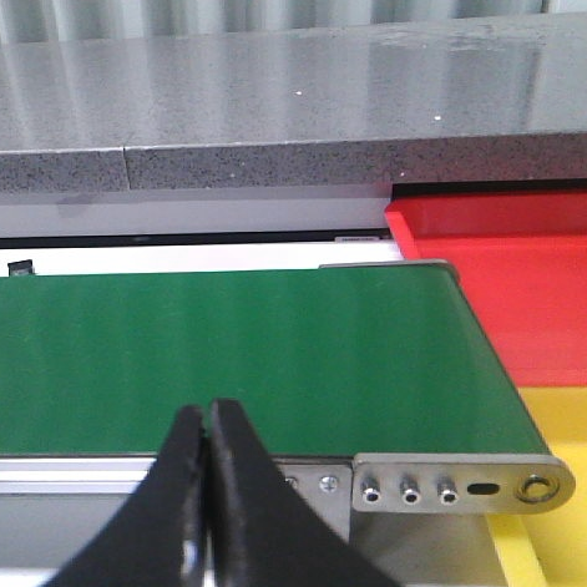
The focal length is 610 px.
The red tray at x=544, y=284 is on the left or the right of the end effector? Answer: Right.
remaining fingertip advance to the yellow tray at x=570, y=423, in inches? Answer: 7.1 inches.
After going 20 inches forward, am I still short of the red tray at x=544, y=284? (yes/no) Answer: No.
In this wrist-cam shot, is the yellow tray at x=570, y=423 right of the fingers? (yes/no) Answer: Yes.
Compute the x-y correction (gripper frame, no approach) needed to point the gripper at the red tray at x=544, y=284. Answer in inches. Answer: Right: 9.7 inches and down: 3.6 inches.
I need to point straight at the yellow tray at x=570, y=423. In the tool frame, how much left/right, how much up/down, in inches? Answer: Right: 7.3 inches and down: 4.3 inches.
